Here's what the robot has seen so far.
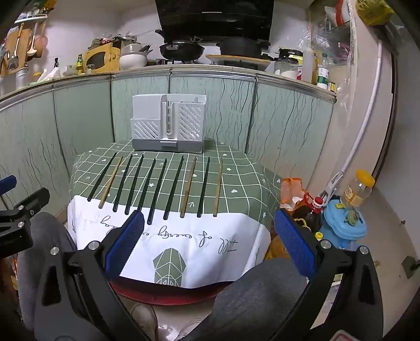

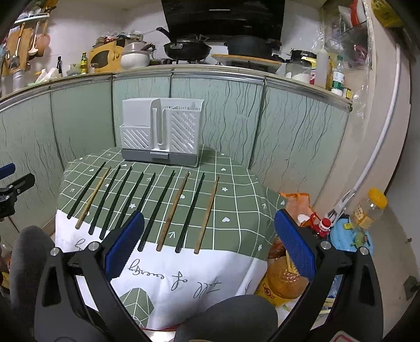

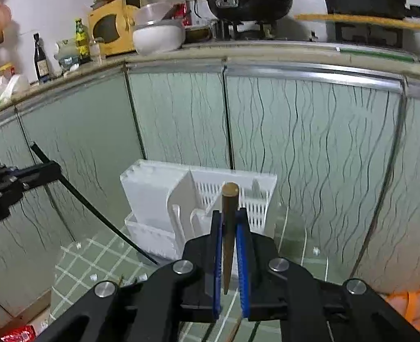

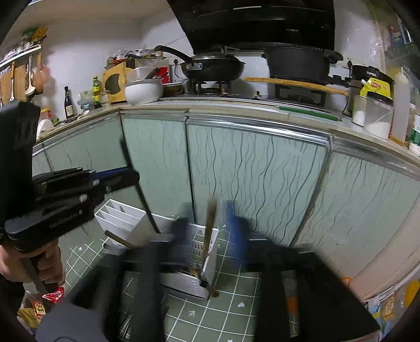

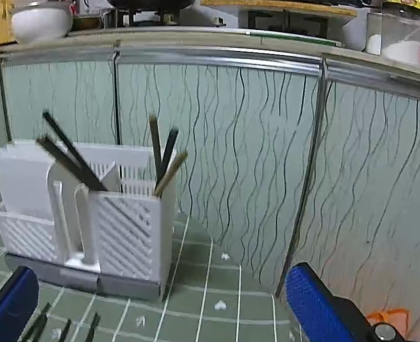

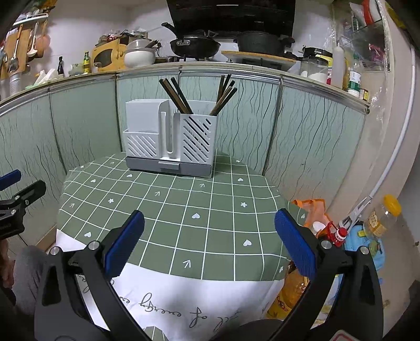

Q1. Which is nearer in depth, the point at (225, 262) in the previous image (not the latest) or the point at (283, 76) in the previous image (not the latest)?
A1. the point at (225, 262) in the previous image (not the latest)

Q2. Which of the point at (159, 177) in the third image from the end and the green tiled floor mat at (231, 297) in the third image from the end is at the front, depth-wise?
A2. the green tiled floor mat at (231, 297) in the third image from the end

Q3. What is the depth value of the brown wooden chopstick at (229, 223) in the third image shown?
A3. 11.6 centimetres

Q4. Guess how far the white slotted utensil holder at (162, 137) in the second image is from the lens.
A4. 43.5 centimetres

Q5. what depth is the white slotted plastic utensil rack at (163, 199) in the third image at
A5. 36.5 centimetres

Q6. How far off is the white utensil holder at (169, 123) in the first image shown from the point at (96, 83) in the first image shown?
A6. 71.0 centimetres

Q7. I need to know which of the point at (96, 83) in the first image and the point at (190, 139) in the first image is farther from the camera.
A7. the point at (96, 83) in the first image

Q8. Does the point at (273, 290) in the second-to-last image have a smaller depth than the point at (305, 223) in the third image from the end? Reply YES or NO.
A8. NO

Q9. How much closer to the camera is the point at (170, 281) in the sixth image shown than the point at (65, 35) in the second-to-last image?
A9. 58.2 centimetres

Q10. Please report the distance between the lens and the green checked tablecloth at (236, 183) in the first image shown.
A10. 40.0 centimetres

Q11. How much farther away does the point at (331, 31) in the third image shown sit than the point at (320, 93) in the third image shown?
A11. 16.6 centimetres

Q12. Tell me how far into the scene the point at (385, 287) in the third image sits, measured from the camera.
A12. 59.4 centimetres

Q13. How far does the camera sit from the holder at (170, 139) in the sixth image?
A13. 38.1 centimetres

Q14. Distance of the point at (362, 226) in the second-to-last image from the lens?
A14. 59.8 centimetres

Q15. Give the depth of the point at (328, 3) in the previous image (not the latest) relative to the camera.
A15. 68.9 centimetres

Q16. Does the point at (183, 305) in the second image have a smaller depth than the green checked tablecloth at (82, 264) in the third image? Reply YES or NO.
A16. YES

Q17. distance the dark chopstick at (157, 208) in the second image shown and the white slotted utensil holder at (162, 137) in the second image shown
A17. 21.2 centimetres

